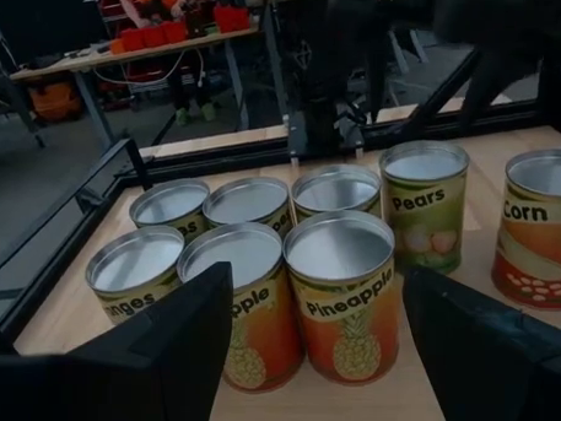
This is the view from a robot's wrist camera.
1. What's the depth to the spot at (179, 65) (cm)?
342 cm or so.
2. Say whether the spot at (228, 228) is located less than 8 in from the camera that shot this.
No
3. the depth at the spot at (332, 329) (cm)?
24 cm.
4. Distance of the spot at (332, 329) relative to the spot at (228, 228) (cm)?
It comes to 9 cm.
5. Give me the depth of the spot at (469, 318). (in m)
The spot at (469, 318) sits about 0.07 m away.
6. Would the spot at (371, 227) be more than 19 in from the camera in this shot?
No
